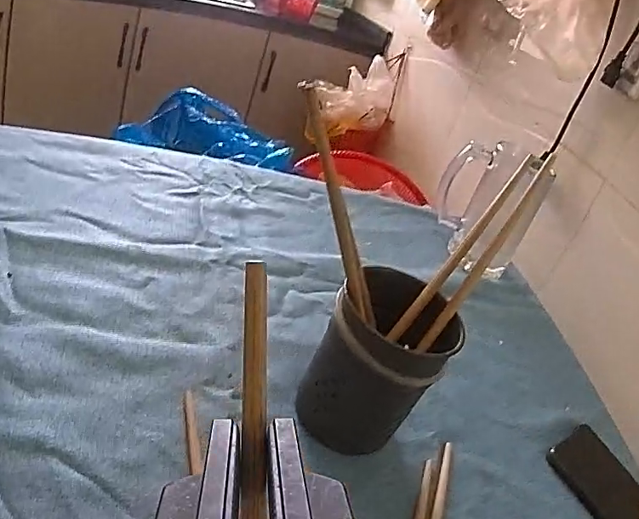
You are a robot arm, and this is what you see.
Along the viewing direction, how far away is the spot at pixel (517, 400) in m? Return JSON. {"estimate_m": 0.45}
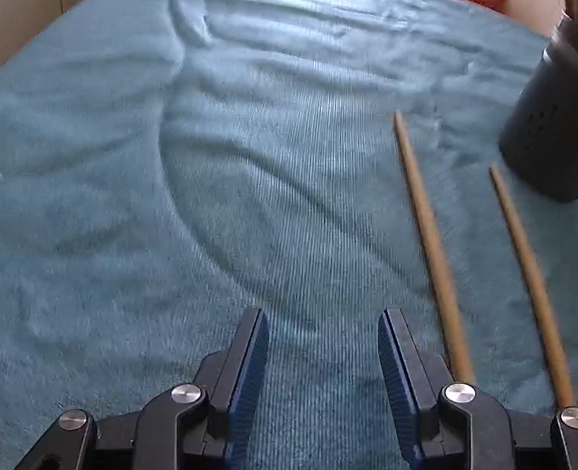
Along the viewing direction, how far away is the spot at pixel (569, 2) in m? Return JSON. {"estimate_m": 0.14}
